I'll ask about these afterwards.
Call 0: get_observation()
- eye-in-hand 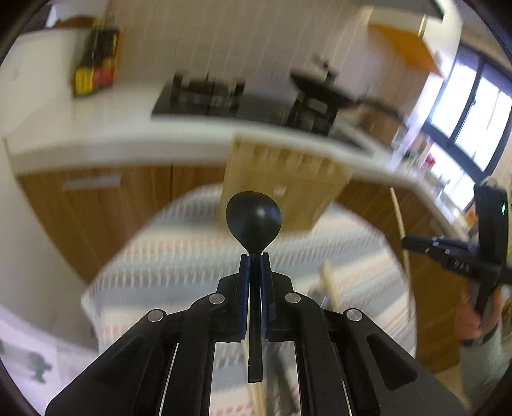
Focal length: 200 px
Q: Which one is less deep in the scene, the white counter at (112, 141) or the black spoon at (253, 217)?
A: The black spoon, it seems.
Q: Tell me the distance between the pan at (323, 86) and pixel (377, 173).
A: Roughly 0.340 m in a straight line.
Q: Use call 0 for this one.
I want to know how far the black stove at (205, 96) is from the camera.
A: Around 0.471 m.
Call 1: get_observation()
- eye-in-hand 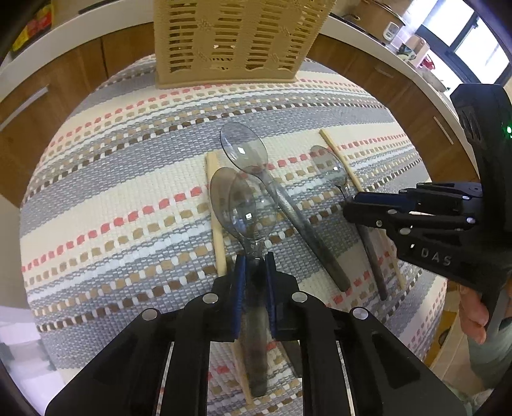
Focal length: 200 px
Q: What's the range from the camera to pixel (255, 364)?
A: Around 0.108 m.
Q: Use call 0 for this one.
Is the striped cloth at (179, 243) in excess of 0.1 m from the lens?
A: Yes
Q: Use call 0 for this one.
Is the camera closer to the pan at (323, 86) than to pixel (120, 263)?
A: No
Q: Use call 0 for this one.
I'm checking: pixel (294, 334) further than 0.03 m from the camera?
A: Yes
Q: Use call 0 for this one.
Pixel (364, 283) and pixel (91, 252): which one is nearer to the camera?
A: Pixel (364, 283) is nearer.
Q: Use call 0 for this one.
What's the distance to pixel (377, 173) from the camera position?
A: Estimated at 0.559 m.
